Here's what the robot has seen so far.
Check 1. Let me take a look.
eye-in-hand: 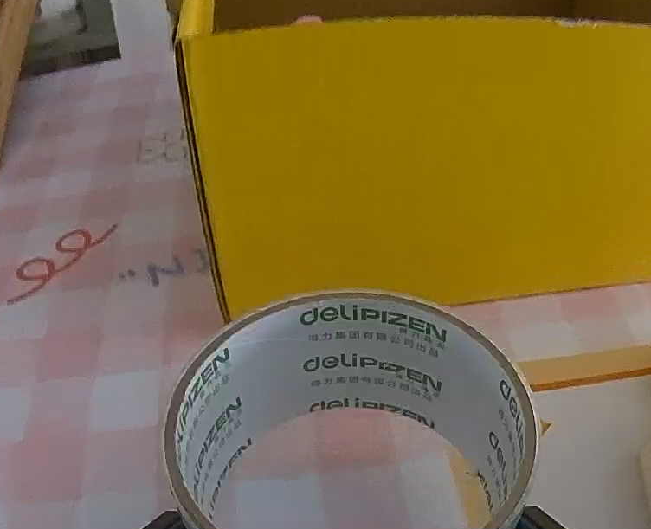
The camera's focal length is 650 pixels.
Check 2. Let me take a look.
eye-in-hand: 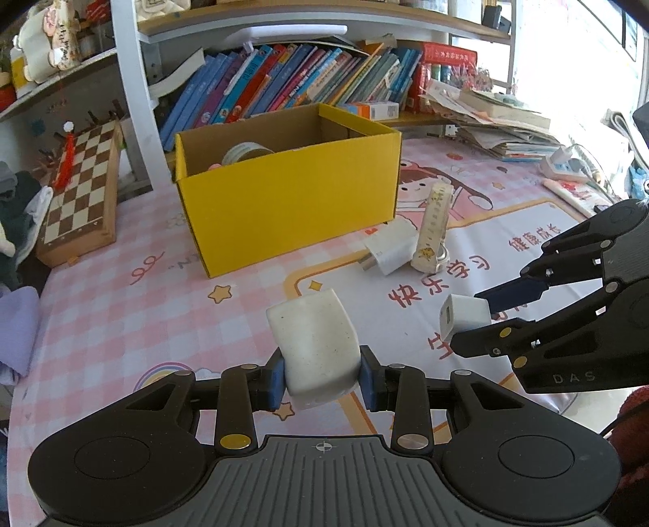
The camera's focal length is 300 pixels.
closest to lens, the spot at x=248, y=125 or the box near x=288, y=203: The box near x=288, y=203.
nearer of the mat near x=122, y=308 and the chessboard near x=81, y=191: The mat.
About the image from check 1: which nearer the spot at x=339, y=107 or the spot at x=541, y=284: The spot at x=339, y=107.
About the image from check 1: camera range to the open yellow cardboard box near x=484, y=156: 8 inches.
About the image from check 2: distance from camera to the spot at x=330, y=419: 8 inches.
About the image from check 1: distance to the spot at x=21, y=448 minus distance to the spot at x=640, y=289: -2 inches.
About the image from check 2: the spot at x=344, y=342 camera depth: 5 inches.
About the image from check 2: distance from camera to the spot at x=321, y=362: 5 inches.
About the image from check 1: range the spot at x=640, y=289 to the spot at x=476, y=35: 6 inches.
